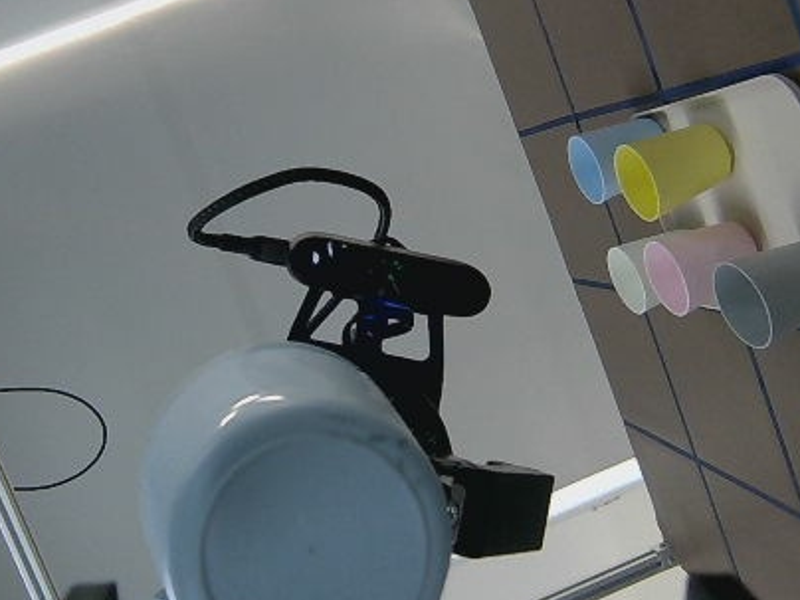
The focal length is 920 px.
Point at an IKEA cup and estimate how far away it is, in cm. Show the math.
Position in the image: (674, 167)
Edges: (659, 136), (691, 199)
Size in pixels = √((691 - 659)² + (199 - 136)²) = 71 px
True size ≈ 6.5 cm
Distance from the camera = focal length · true size / size in pixels = 920 · 6.5 / 71 = 84.2 cm
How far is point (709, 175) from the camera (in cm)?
83.9
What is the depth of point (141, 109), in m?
2.434
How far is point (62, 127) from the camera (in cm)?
242.5
